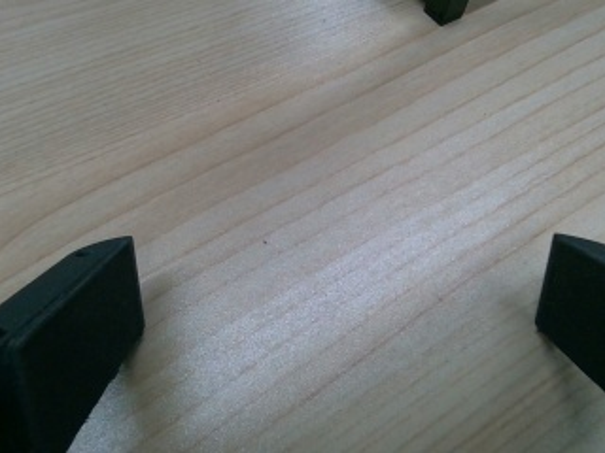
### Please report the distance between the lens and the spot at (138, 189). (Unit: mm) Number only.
108

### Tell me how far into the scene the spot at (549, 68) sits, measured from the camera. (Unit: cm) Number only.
13.2

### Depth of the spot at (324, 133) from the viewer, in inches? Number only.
4.7

